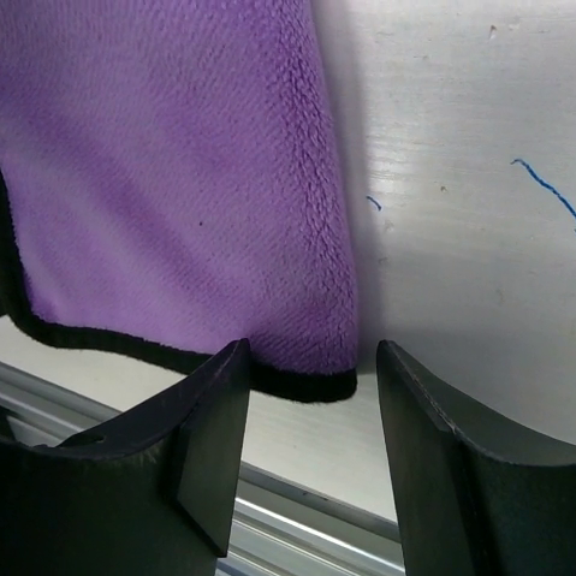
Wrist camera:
The approach-axis offset between the TCP and the purple towel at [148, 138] is 4.7 cm.
Centering the tool tip on the purple towel calls for a sideways translation of 5.0 cm to the left.
